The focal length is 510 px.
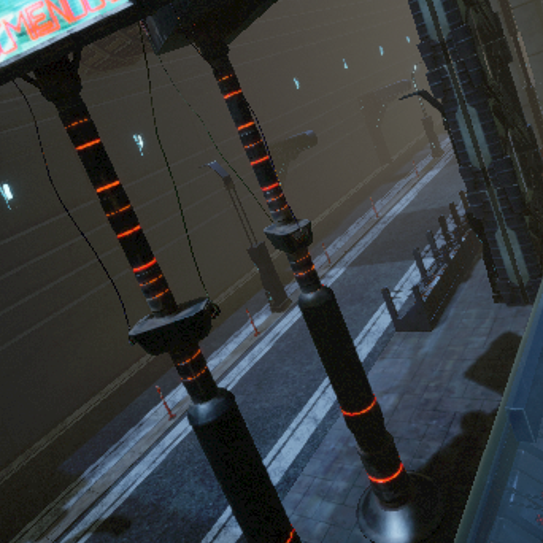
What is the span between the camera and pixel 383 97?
31503 millimetres

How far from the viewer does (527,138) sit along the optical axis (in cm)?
1273

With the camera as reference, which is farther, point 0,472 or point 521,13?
point 521,13

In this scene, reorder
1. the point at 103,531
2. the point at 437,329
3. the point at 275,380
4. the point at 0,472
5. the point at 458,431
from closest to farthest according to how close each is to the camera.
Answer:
the point at 458,431
the point at 103,531
the point at 437,329
the point at 275,380
the point at 0,472

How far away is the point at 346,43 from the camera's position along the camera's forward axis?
3235 cm

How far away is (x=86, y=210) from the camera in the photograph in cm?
1771

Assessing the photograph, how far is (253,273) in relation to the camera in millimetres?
23161

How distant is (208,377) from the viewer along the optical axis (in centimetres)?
583

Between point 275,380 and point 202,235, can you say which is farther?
point 202,235

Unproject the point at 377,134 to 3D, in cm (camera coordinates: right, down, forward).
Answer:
(709, -935, 3320)

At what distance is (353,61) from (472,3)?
77.8ft

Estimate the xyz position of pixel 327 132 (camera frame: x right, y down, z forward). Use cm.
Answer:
(337, -843, 2957)

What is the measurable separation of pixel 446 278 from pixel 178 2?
36.3ft

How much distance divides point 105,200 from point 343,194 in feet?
87.0

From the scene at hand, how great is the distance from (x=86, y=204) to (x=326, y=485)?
1258 centimetres

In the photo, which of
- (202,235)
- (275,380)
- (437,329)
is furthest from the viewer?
(202,235)

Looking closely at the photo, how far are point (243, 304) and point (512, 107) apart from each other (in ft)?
39.0

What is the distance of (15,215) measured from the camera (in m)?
16.1

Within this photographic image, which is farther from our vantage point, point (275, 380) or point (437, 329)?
point (275, 380)

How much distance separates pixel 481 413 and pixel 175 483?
257 inches

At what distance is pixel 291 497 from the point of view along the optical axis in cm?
999

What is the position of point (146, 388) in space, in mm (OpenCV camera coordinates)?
(-3935, 3545, 16653)

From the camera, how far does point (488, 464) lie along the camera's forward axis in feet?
29.2
